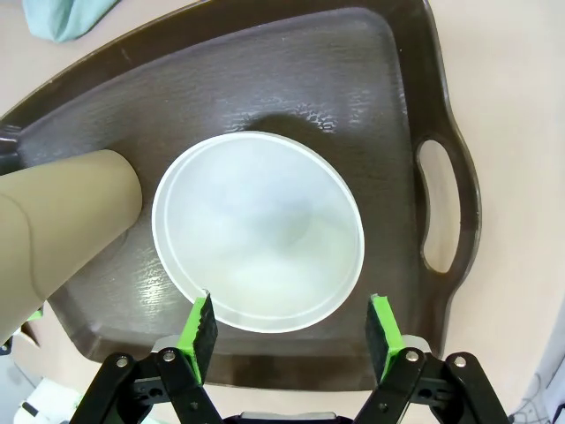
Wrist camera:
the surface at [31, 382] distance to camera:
259.3 centimeters
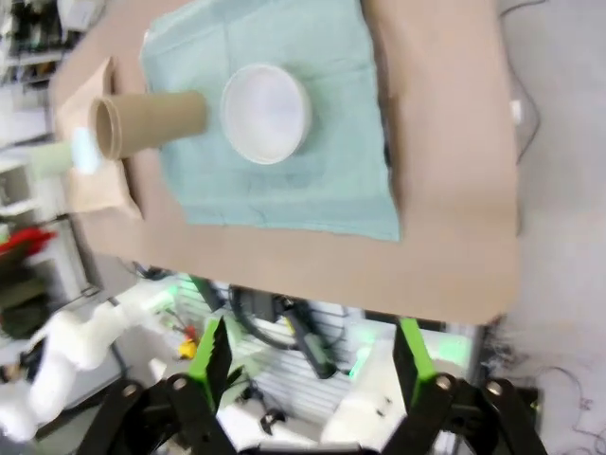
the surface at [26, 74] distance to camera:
219.2 centimeters
